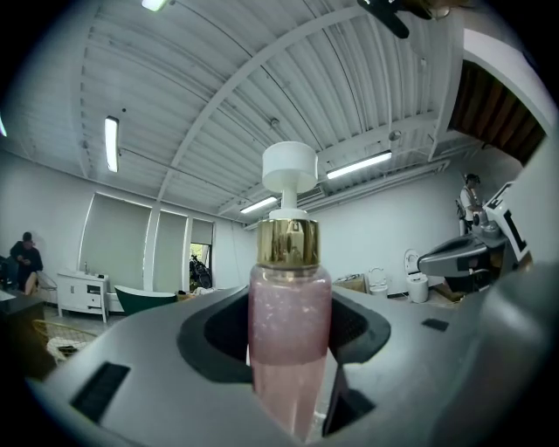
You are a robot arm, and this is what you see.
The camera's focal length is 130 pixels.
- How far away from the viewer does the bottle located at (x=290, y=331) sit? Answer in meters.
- 0.08 m
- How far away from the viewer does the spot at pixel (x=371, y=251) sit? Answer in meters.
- 2.58 m
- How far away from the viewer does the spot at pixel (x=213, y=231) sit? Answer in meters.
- 3.74 m
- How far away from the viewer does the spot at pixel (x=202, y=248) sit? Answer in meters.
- 3.52 m
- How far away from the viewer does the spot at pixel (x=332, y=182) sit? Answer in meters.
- 3.02 m
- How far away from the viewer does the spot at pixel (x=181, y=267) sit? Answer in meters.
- 2.81 m
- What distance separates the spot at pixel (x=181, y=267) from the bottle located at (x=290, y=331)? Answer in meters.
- 3.92 m
